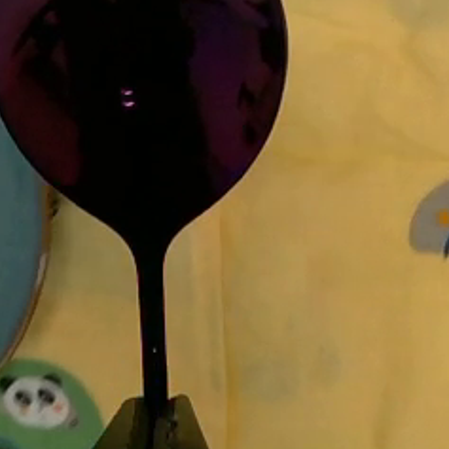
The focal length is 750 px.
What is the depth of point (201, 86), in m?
0.118
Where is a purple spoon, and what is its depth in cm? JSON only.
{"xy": [137, 27], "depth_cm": 11.5}
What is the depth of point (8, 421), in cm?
31.5
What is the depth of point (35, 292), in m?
0.253
